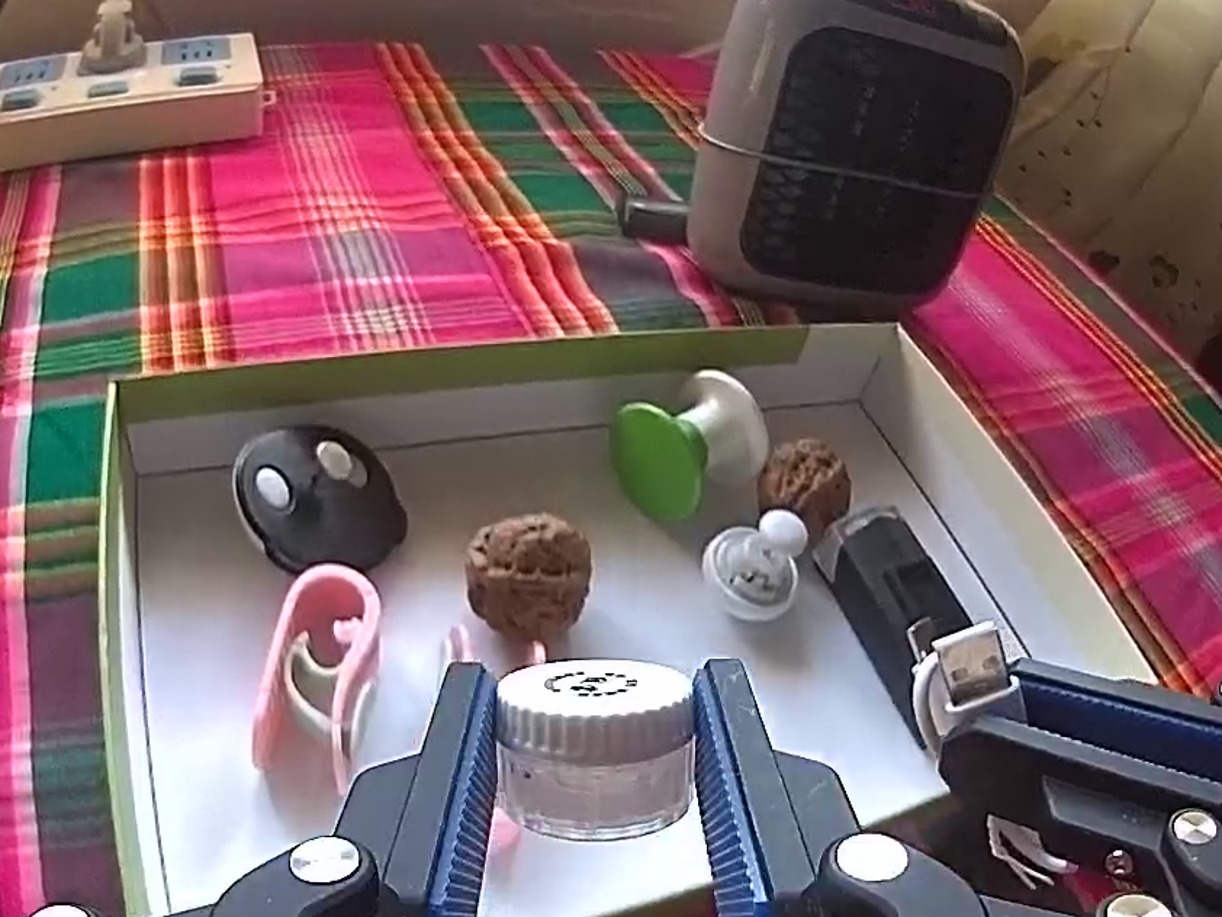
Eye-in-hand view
1. After rotating this photo by 360 degrees, is the white power strip to the right or left of the walnut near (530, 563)?
left
2. To stack the white power strip on top of the walnut, which way across the picture must the white power strip be moved, right or left?
right
3. If a depth map placed the walnut at the distance where the white power strip really is, would the mapped distance for the walnut be too high or too low?
too high
4. If a torch held at the camera lights two identical objects, which ends up lit more weakly, the white power strip or the walnut?
the white power strip
